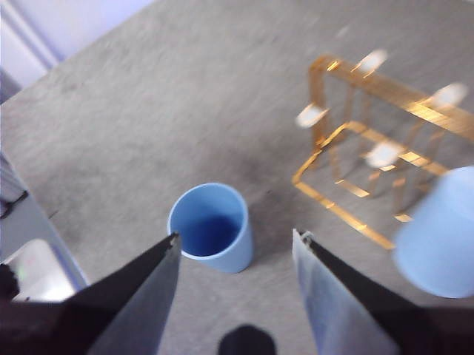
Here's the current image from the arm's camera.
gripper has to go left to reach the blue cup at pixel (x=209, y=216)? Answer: Yes
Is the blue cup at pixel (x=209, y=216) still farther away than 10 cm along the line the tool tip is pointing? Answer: Yes
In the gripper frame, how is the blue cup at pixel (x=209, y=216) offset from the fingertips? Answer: Left by 4.0 cm, down by 11.6 cm, forward by 24.9 cm
